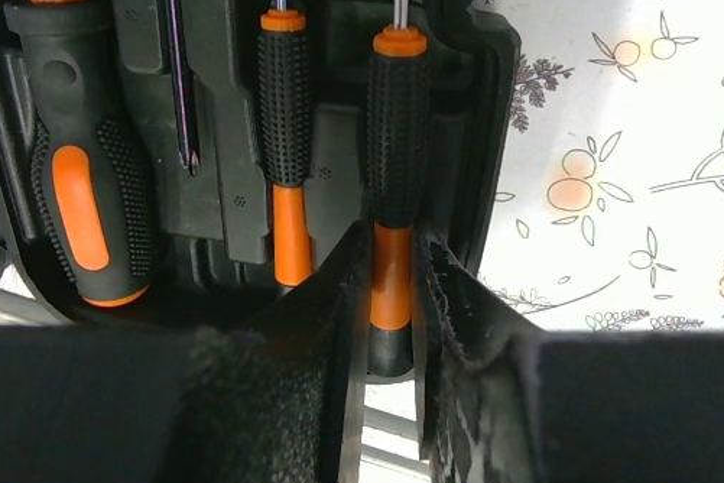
<question>Looking from the camera, should the label 'the slim screwdriver at x=398, y=93 is on the right of the orange-and-black-handled screwdriver at x=285, y=74' be rejected?</question>
<answer>No.</answer>
<question>From the camera's view, which way should the slim screwdriver at x=398, y=93 be slid if it is meant to get closer to the orange-and-black-handled screwdriver at x=285, y=74 sideways: left or right?</question>
<answer>Left.</answer>
